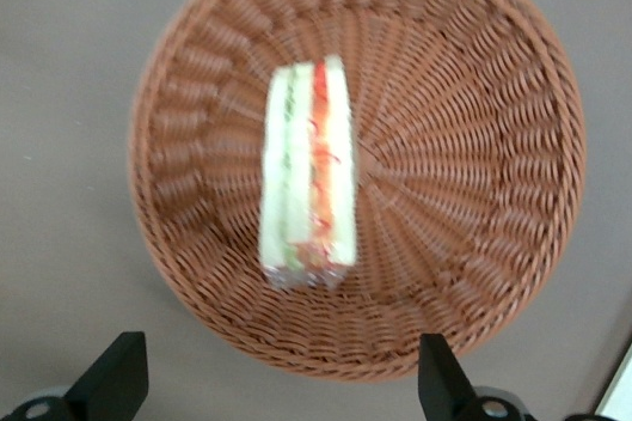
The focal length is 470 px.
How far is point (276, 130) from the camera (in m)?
0.267
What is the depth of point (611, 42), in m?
0.339
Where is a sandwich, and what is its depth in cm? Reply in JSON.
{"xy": [310, 171], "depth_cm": 24.9}
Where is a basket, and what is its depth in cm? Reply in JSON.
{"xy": [497, 150], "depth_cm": 33.6}
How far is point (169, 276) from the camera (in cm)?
31.0
